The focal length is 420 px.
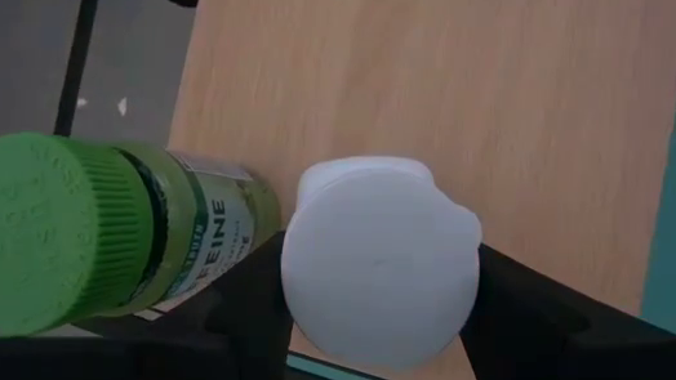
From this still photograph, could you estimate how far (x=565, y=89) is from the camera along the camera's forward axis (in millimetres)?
156

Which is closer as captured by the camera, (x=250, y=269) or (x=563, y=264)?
(x=250, y=269)

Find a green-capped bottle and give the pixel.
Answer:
(71, 235)

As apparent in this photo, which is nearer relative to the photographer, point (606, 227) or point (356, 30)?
point (606, 227)

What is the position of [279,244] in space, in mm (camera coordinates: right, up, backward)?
(-14, -13, -97)

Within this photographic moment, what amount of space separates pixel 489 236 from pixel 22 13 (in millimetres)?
1858

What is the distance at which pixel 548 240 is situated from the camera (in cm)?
15.5

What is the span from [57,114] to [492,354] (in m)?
1.653

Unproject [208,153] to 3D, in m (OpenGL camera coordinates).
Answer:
(-0.060, 0.017, -0.193)

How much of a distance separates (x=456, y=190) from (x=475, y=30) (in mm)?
64

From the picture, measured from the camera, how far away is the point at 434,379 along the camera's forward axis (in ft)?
0.547

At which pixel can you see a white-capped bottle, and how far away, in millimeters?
(378,260), 86 millimeters

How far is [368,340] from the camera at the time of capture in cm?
8.7

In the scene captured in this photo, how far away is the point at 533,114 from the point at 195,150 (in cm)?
14.7

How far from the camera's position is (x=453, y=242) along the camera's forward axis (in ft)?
0.277

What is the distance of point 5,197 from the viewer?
0.083m

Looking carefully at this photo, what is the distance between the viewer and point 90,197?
81 millimetres

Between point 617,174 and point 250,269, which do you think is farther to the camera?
point 617,174

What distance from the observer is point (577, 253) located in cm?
15.2
